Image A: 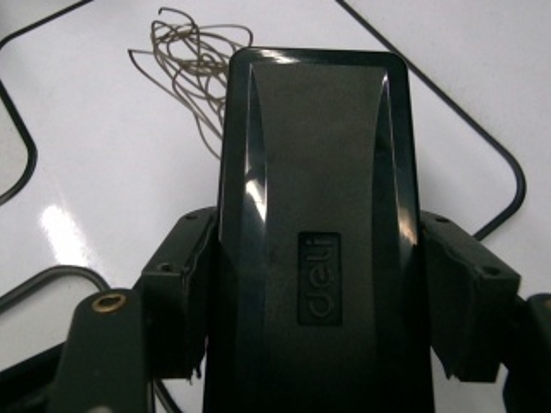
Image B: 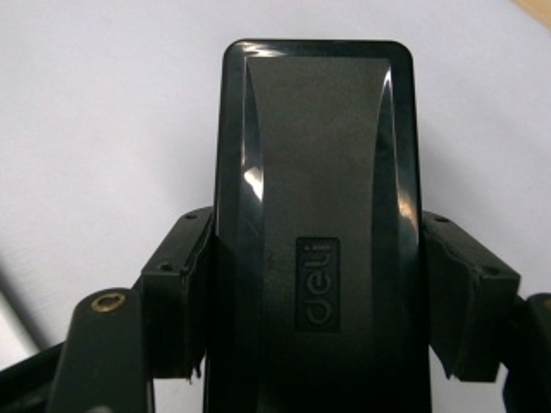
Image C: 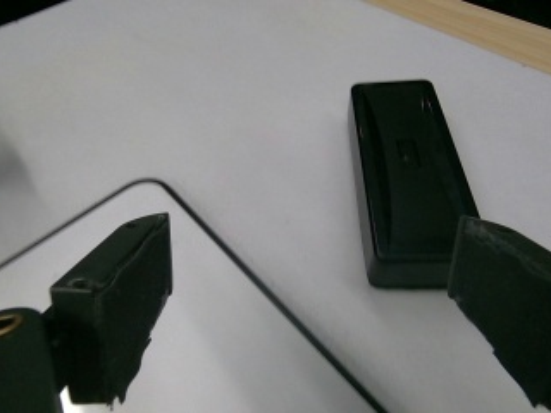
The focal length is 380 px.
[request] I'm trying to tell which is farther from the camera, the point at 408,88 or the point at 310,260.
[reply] Looks like the point at 408,88.
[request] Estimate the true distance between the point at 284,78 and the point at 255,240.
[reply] They're about 14.3 centimetres apart.
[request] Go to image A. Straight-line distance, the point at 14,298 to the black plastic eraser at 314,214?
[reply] ~12.5 centimetres
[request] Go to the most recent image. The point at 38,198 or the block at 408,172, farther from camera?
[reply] Farther: the point at 38,198
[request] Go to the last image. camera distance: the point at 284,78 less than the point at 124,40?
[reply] yes
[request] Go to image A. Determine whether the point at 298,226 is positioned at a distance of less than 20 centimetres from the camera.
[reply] yes
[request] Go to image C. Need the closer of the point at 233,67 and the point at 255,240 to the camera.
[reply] That's the point at 255,240.
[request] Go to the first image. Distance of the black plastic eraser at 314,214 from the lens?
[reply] Somewhere near 7.8 centimetres.
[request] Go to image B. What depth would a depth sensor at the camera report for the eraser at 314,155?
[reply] Looks like 8.0 centimetres.
